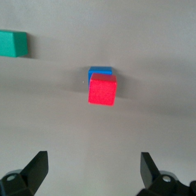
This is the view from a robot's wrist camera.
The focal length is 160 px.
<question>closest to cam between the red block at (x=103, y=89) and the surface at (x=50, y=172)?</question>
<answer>The red block at (x=103, y=89).</answer>
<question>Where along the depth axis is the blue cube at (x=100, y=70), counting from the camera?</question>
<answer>33.5 cm.</answer>
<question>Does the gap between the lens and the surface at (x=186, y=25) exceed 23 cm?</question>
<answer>Yes.</answer>
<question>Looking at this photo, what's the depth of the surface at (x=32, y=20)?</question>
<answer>34.8 cm.</answer>
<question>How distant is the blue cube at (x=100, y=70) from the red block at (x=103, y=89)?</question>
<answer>6.1 cm.</answer>
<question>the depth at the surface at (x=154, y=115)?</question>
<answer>40.7 cm.</answer>
